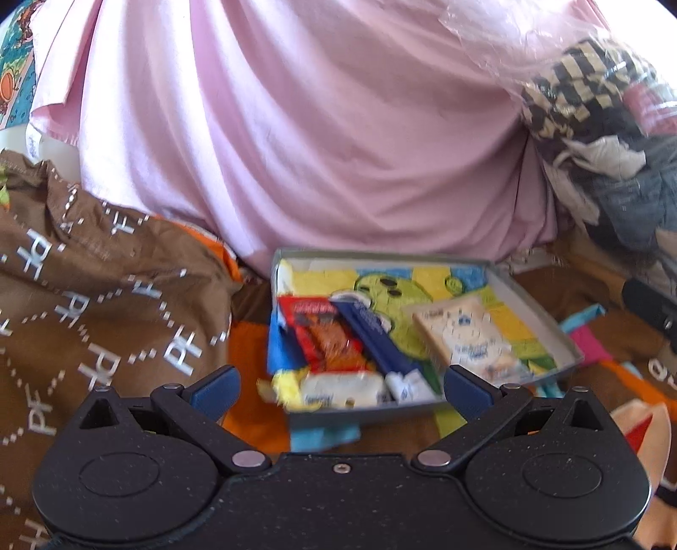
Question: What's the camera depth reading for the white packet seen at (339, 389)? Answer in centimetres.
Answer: around 25.1 centimetres

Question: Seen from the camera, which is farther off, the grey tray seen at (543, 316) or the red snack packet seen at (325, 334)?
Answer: the grey tray

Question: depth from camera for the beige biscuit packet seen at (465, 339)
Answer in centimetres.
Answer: around 30.9 centimetres

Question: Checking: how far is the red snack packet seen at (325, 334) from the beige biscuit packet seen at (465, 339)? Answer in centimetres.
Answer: around 14.4 centimetres

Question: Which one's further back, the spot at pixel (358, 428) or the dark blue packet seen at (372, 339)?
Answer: the dark blue packet seen at (372, 339)

